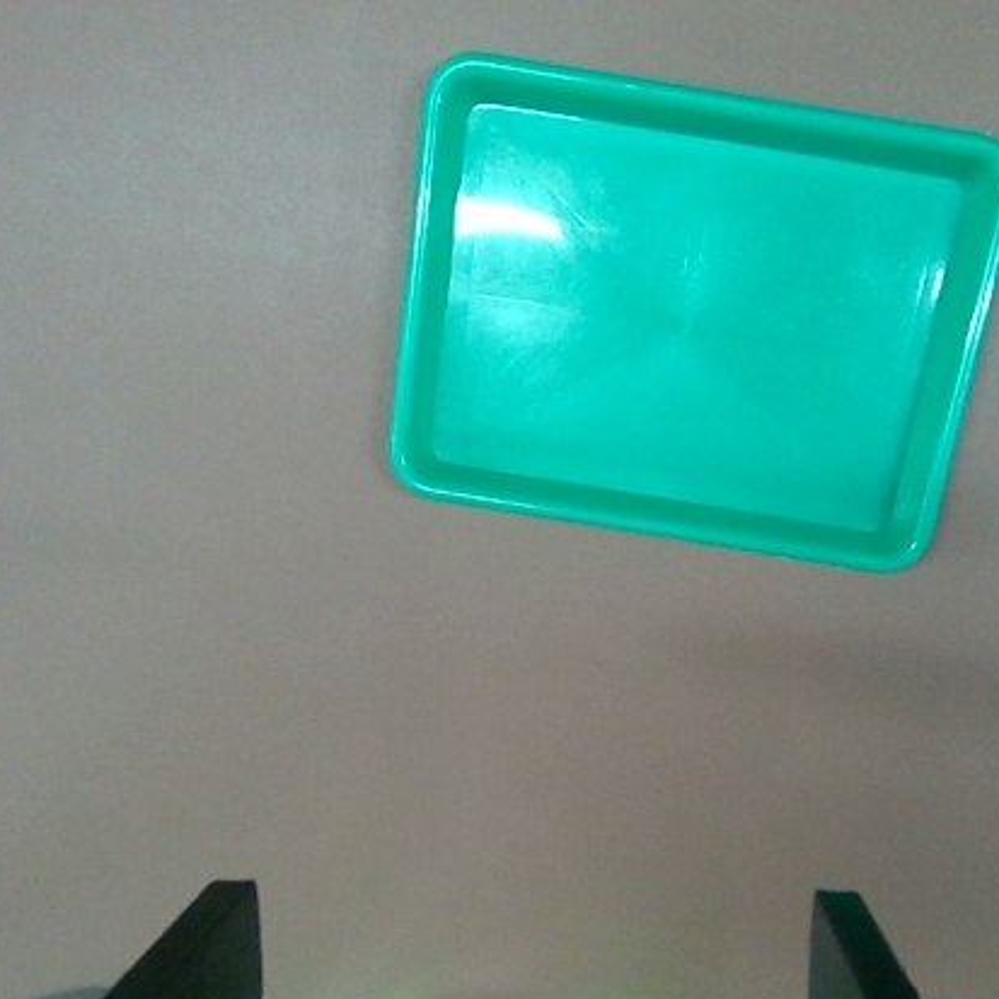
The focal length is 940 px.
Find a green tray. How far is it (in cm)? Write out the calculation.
Pixel: (697, 315)
Endpoints: (407, 270), (975, 361)
Size in the image = √((975 - 407)² + (361 - 270)²) = 575 px
True size ≈ 33.6 cm
Depth = focal length · true size / size in the image = 940 · 33.6 / 575 = 54.9 cm
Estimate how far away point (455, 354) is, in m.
0.58
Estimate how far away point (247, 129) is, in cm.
54.9
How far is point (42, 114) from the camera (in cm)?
55.1
